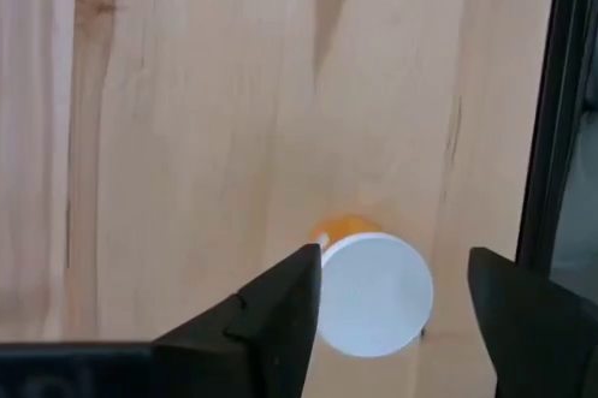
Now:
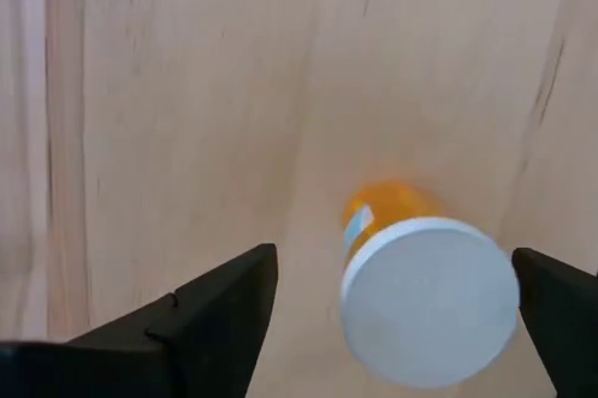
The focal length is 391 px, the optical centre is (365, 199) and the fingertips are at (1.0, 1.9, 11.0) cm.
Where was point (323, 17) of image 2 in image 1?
[283, 97]
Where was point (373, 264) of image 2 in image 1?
[329, 268]
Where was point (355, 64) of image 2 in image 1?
[310, 129]
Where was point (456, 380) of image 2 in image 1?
[394, 350]
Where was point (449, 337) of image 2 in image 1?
[387, 317]
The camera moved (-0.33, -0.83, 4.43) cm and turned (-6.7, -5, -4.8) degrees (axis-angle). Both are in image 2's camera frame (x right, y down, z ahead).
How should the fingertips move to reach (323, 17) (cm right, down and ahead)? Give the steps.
In image 1: (283, 97)
Lens distortion: small
Corrected for the turn = (283, 97) rotated by (6.7, 5, 4.8) degrees = (327, 43)
Shift in y = 43 - 17 = 26 px
Pixels from centre = 43 - 199 = -156 px
Depth = (focal length × move down - pixels from centre × move ahead) / shift = (391 × (-0.83) - (-156) × 4.43) / 26 = (-324.53 - (-691.08)) / 26 = 366.55 / 26 = 14.1 cm
Right of the camera = (x - centre x) × depth / focal length = (323 - 365) × 14.1 / 391 = -1.5 cm
Down from the camera = (y - centre y) × depth / focal length = (17 - 199) × 14.1 / 391 = -6.6 cm
Offset = (right, down, depth) - fingertips = (-1.5, -6.6, 14.1) - (1.0, 1.9, 11.0) = (-2.5, -8.5, 3.1) cm
Would closing now pinch that exact spot? no
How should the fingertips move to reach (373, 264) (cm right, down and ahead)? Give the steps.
In image 1: (329, 268)
Lens distortion: small
Corrected for the turn = (329, 268) rotated by (6.7, 5, 4.8) degrees = (360, 220)
Shift in y = 220 - 264 = -44 px
Pixels from centre = 220 - 199 = 21 px
Depth = (focal length × move down - pixels from centre × move ahead) / shift = (391 × (-0.83) - 21 × 4.43) / (-44) = (-324.53 - 93.03) / (-44) = -417.56 / (-44) = 9.5 cm
Right of the camera = (x - centre x) × depth / focal length = (373 - 365) × 9.5 / 391 = 0.2 cm
Down from the camera = (y - centre y) × depth / focal length = (264 - 199) × 9.5 / 391 = 1.6 cm
Offset = (right, down, depth) - fingertips = (0.2, 1.6, 9.5) - (1.0, 1.9, 11.0) = (-0.8, -0.3, -1.5) cm
Would closing now pinch that exact spot? yes
